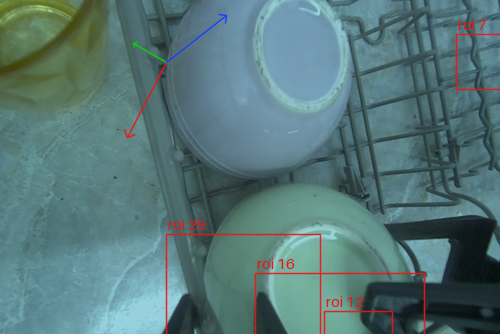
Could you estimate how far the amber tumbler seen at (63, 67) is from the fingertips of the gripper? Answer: Approximately 100 mm.
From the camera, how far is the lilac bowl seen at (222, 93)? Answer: Approximately 113 mm.
